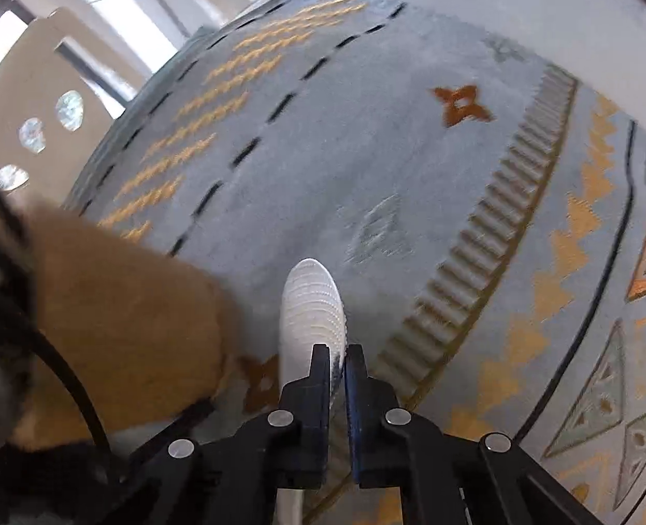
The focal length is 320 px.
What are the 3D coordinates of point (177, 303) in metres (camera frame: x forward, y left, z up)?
(0.136, 0.067, -0.019)

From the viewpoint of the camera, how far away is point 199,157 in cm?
20.0

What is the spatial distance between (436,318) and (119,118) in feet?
1.069

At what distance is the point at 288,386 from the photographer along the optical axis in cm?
9.7

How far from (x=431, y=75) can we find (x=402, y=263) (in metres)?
0.132

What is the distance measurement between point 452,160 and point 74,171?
457 mm

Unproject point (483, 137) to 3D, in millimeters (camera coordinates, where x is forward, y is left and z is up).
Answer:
(156, -91, 72)

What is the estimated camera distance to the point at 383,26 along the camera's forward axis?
20.3 centimetres

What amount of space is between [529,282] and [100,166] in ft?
1.112

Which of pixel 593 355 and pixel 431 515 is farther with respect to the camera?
pixel 593 355

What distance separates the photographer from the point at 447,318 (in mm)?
138

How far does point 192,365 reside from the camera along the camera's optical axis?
0.138 m

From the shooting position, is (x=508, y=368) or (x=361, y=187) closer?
(x=508, y=368)

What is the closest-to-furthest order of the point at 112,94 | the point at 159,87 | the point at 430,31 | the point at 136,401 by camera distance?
the point at 136,401, the point at 430,31, the point at 159,87, the point at 112,94

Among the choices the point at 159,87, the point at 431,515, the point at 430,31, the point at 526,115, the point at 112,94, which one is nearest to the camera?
the point at 431,515

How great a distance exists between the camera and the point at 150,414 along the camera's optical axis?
0.382ft

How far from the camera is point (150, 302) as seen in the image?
11.9 cm

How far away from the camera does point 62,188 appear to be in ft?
1.077

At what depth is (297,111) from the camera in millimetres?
189

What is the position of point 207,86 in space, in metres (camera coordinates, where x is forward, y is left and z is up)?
(0.221, 0.095, 0.145)

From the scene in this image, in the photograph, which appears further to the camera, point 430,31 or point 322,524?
point 430,31

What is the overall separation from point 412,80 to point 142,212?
0.206 meters

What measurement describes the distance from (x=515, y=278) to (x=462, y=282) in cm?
2.8
